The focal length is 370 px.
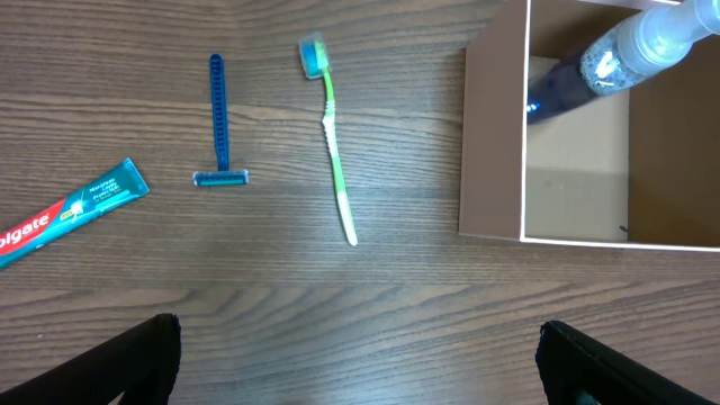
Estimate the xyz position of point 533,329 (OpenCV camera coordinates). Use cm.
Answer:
(16.8, 12.2, 35.3)

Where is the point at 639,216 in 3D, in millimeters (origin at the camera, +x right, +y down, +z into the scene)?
(283, 13, 368)

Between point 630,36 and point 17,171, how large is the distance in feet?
1.536

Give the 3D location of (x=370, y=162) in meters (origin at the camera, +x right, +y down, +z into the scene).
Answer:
(0.009, -0.038, 0.337)

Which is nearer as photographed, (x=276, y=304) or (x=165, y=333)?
(x=165, y=333)

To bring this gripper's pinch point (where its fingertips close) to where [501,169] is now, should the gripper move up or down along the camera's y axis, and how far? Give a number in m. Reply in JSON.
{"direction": "up", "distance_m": 0.060}

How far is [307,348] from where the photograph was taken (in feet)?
1.051

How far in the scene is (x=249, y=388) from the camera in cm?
31.1

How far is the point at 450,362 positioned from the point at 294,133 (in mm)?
256

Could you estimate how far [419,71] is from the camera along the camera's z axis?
34.8 centimetres

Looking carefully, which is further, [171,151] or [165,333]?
[171,151]

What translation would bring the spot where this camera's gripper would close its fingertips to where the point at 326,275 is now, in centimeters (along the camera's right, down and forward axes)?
(-2.9, 3.0, 23.1)

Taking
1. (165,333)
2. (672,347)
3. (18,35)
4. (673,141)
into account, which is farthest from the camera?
(672,347)

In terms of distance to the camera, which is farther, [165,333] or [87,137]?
[87,137]

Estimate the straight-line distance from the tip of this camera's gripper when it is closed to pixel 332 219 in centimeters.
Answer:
23.6

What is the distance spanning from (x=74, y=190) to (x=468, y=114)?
1.139ft

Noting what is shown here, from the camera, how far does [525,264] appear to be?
355 millimetres

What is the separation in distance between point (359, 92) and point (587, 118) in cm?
23.8

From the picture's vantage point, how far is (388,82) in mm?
343

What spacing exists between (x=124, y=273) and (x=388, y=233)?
227mm

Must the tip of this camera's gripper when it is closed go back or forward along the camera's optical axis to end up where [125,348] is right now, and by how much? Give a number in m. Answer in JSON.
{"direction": "back", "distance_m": 0.021}

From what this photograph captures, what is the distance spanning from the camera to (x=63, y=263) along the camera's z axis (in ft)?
0.967

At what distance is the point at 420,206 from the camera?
1.121 feet

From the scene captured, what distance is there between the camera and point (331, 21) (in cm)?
33.7

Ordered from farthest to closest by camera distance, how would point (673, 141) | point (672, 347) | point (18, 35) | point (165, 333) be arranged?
point (672, 347)
point (673, 141)
point (18, 35)
point (165, 333)

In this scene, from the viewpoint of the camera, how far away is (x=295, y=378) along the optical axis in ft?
1.042
